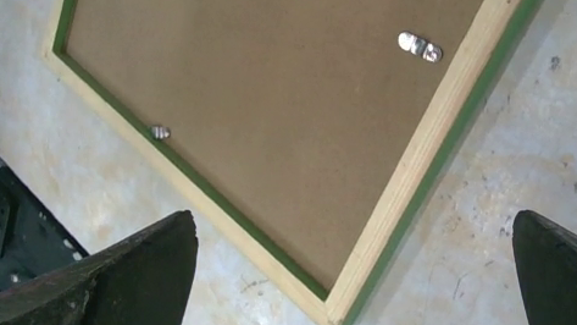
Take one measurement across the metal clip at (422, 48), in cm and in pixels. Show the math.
Actual span ≈ 2.4 cm
Edges: (399, 37), (441, 57)
Span in the image = √((441 − 399)² + (57 − 37)²) = 47 px
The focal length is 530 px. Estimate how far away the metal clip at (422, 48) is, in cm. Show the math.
Distance = focal length × actual span ÷ span in the image = 530 × 2.4 ÷ 47 = 27.1 cm
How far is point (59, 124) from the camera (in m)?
0.454
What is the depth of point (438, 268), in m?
0.276
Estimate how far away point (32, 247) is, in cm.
48.9
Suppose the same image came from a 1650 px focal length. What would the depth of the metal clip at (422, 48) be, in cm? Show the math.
Distance = focal length × actual span ÷ span in the image = 1650 × 2.4 ÷ 47 = 84.3 cm
